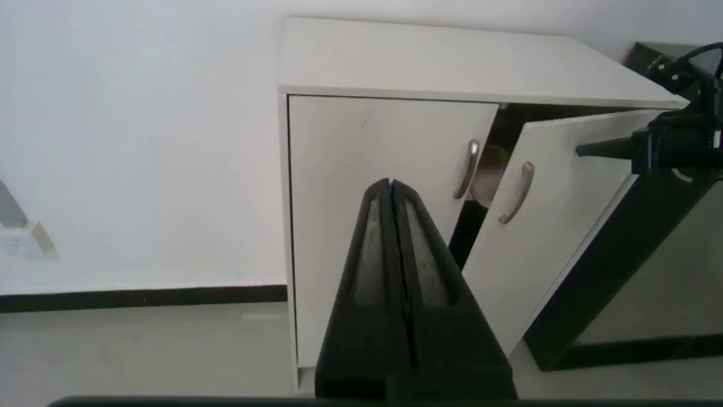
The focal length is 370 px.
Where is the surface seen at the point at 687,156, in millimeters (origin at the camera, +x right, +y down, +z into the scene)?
(363, -57, 403)

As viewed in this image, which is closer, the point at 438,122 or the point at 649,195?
the point at 438,122

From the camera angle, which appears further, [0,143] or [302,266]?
[0,143]

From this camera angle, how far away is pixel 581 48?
66.7 centimetres

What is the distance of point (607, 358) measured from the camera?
3.612 feet

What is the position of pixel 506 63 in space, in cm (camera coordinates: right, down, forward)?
(21.7, -21.4, 54.3)

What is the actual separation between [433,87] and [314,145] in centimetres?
15.8

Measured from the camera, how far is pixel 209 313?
107.6cm

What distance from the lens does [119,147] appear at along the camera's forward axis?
0.754m

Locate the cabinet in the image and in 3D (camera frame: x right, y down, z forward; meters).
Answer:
(373, 147), at (0.016, -0.076, 0.465)

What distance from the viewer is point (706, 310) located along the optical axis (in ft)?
3.347

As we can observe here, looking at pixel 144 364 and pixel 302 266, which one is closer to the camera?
pixel 302 266

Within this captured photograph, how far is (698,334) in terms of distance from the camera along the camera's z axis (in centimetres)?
114.3

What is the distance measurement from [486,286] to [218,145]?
62.4cm

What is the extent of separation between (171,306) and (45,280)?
31.9cm

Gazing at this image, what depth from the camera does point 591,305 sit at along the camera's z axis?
2.809 feet

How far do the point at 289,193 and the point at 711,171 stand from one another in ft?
1.589

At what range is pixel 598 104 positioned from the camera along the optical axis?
483 millimetres
